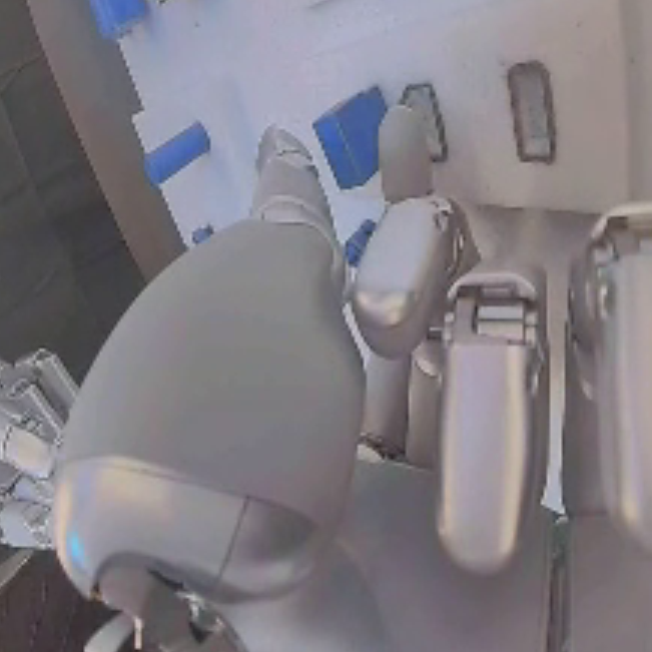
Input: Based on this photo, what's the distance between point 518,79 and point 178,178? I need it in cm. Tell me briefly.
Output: Just about 24.2 centimetres.
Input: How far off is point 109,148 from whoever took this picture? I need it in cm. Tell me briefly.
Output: Approximately 45.4 centimetres.
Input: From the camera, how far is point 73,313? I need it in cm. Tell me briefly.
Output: Somewhere near 104.3 centimetres.
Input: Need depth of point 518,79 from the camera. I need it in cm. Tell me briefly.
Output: Approximately 9.2 centimetres.
